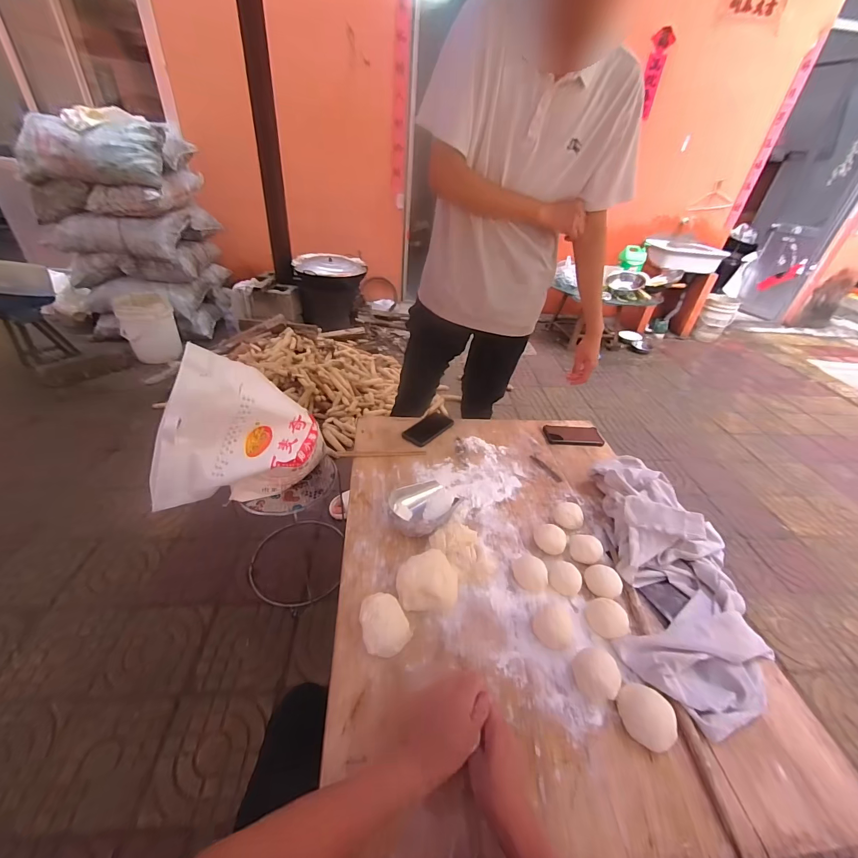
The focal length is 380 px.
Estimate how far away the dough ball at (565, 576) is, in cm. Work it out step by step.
Opposite edges: (565, 561), (565, 596)
Actual size: about 6.9 cm
Size in the image = 596 - 561 = 35 px
Distance = focal length * actual size / size in the image = 380 * 6.9 / 35 = 74.9 cm
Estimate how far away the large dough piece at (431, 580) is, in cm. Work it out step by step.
Opposite edges: (395, 583), (458, 583)
Actual size: about 11.5 cm
Size in the image = 458 - 395 = 63 px
Distance = focal length * actual size / size in the image = 380 * 11.5 / 63 = 69.4 cm
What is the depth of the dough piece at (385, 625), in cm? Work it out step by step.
Opposite edges: (385, 593), (385, 658)
Actual size: about 10.8 cm
Size in the image = 658 - 593 = 65 px
Distance = focal length * actual size / size in the image = 380 * 10.8 / 65 = 63.1 cm
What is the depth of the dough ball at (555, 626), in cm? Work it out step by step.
Opposite edges: (553, 602), (553, 649)
Actual size: about 8.1 cm
Size in the image = 649 - 602 = 47 px
Distance = focal length * actual size / size in the image = 380 * 8.1 / 47 = 65.5 cm
